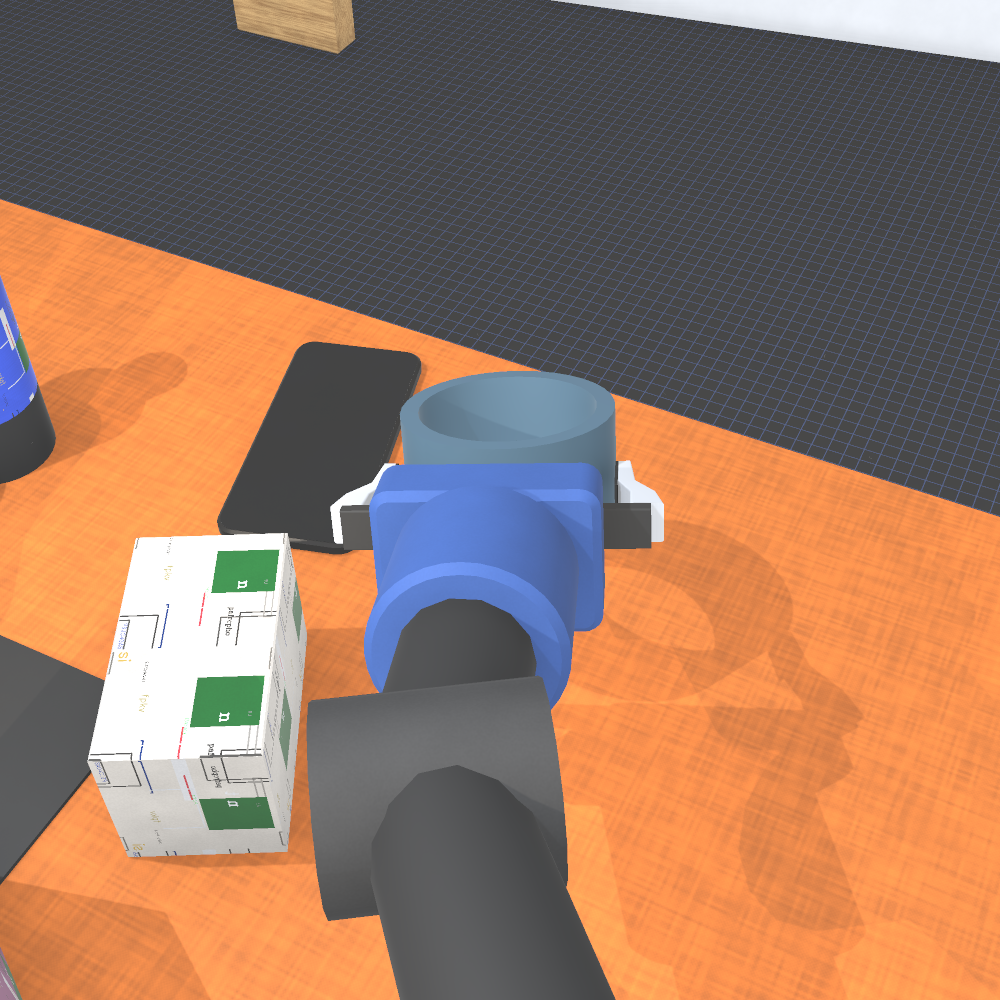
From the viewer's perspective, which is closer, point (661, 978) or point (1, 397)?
point (661, 978)

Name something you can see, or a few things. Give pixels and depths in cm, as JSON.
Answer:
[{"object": "phone", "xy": [320, 442], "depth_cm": 73.8}]

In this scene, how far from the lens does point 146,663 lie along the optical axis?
21.68 inches

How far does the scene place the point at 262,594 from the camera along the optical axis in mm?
575

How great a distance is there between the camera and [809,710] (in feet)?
2.032

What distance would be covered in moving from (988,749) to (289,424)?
0.399m

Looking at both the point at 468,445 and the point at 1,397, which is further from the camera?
the point at 1,397

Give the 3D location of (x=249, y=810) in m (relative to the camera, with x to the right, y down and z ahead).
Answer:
(-0.103, 0.127, 0.548)

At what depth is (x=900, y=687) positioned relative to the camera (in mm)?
627

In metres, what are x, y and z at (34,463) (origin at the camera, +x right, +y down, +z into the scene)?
(-0.256, -0.020, 0.736)

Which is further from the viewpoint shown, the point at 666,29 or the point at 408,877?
the point at 666,29

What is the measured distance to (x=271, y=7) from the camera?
2.964 m

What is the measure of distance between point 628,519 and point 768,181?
87.43 inches

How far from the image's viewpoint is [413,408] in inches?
22.57

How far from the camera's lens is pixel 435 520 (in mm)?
455

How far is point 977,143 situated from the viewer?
2.670 meters

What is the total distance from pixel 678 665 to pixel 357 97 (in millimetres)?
2418

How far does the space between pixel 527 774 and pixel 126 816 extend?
0.876ft
